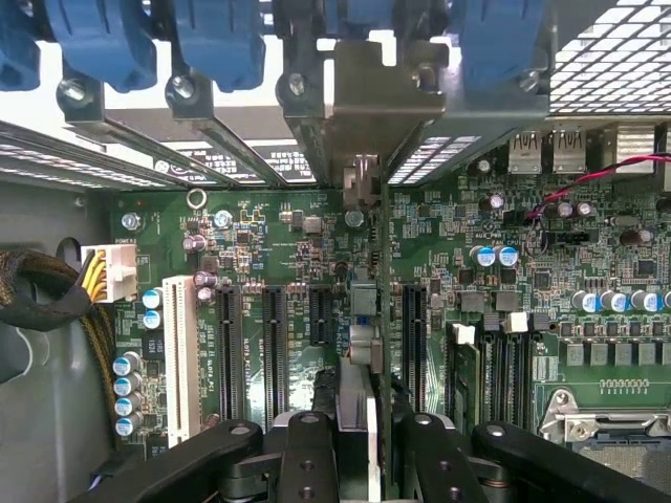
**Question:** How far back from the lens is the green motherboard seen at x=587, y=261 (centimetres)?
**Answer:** It's 18.1 centimetres away.

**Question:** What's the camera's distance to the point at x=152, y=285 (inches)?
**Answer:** It's roughly 7.3 inches from the lens.

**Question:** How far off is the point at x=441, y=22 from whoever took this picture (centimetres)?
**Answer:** The depth is 6.5 centimetres.

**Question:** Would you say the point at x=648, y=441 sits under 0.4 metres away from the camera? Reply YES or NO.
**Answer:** YES

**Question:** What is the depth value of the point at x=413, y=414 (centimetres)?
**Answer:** The camera is 10.9 centimetres from the point at x=413, y=414.

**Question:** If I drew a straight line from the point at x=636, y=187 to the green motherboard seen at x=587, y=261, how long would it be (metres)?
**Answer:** ~0.036 metres

